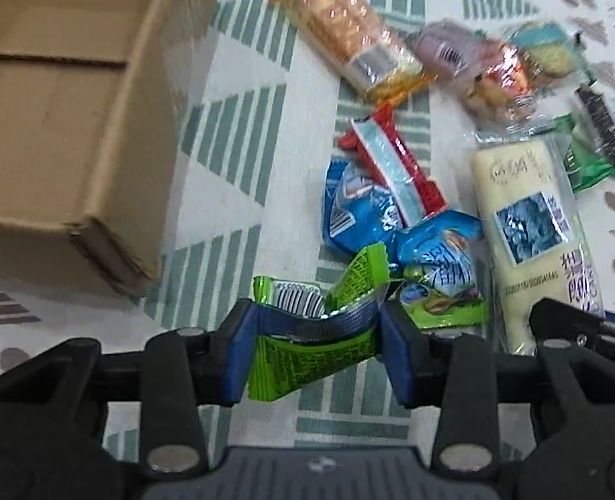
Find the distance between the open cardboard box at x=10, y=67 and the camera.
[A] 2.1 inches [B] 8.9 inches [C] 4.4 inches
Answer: [B]
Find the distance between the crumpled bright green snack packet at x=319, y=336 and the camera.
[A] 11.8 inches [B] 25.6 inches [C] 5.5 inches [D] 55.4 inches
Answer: [C]
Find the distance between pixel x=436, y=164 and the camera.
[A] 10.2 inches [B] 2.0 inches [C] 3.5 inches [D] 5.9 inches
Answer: [A]
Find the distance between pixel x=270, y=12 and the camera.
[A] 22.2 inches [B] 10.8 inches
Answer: [B]
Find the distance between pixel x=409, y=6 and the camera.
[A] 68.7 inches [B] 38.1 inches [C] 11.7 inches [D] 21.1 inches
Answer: [C]
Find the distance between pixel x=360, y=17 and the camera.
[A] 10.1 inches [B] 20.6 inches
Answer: [A]
